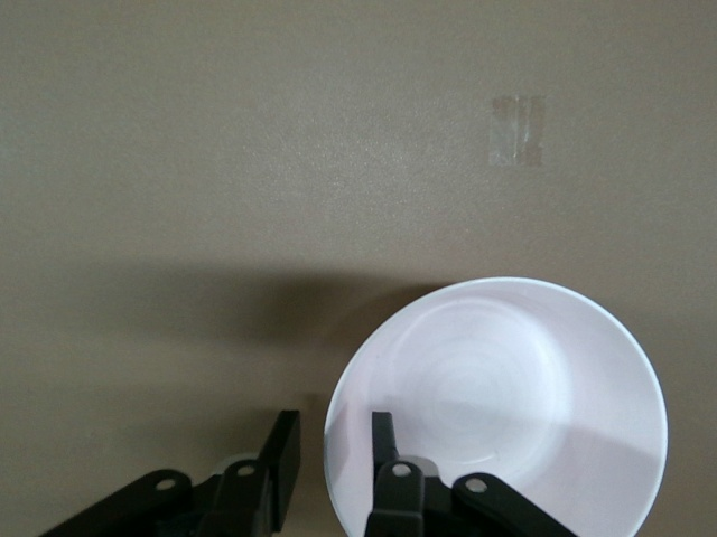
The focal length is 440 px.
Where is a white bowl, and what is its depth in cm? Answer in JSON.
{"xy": [511, 379], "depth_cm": 18.7}
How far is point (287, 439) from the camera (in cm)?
14.1
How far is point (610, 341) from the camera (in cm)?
15.6
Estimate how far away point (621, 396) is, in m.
0.16
